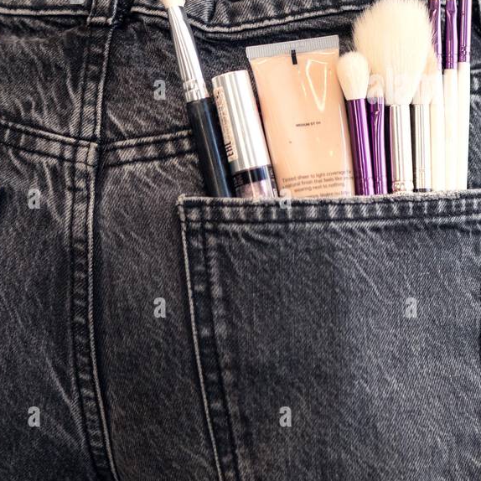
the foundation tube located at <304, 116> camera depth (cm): 79
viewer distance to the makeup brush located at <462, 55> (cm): 80
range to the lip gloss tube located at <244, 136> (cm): 78
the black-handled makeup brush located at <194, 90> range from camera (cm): 77
